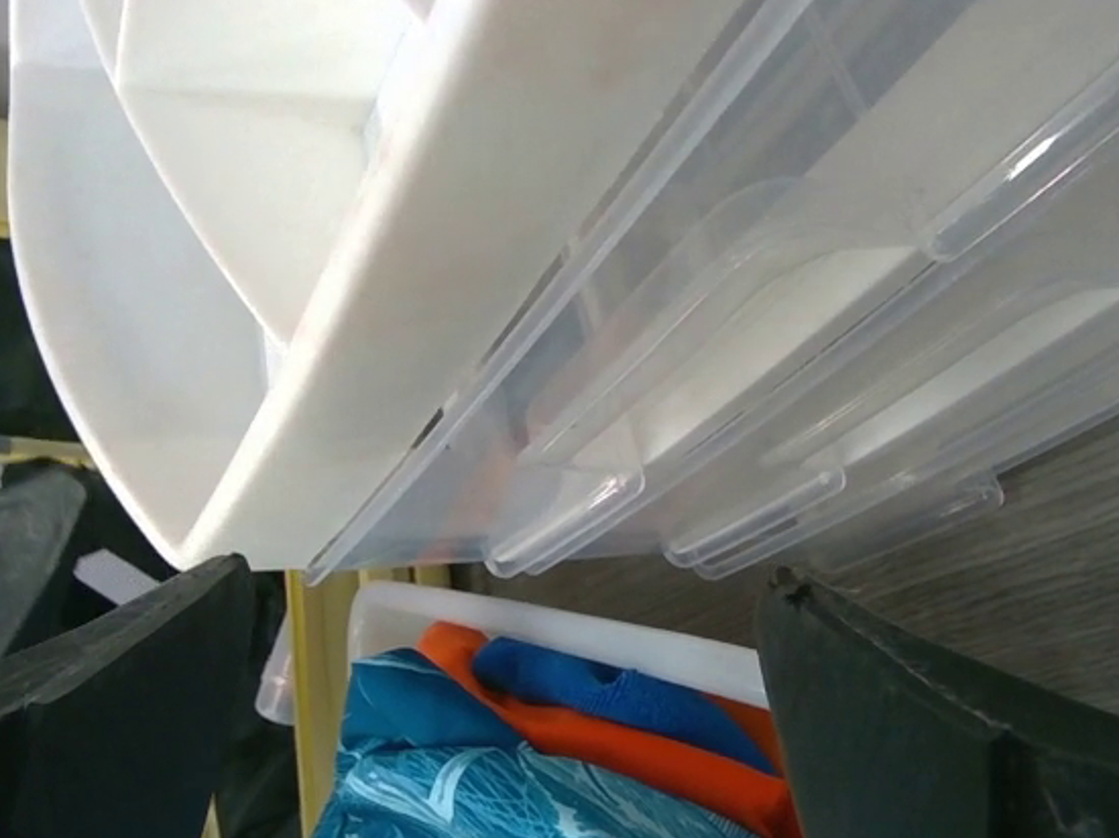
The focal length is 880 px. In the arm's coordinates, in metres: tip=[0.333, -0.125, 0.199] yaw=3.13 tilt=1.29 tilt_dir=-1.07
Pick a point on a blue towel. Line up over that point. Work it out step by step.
Blue towel: pixel (532, 672)
Where the gripper would land: (1083, 577)
Gap right in the image: about -0.125 m
Gap up in the image: about -0.030 m
Image right, in the arm's axes = (cos(yaw), sin(yaw)) = (cos(3.13), sin(3.13)) = (-1.000, 0.012)
Image up, in the arm's axes = (-sin(yaw), cos(yaw)) = (-0.012, -1.000)
Move = gap right * image right + gap up * image up = -0.125 * (-1.000, 0.012) + (-0.030) * (-0.012, -1.000) = (0.125, 0.028) m
New position = tip + move = (0.333, -0.125) + (0.125, 0.028) = (0.458, -0.097) m
Distance to move = sqrt(0.125^2 + 0.028^2) = 0.128 m
Already lined up (within 0.02 m)? 0.128 >= 0.02, so no
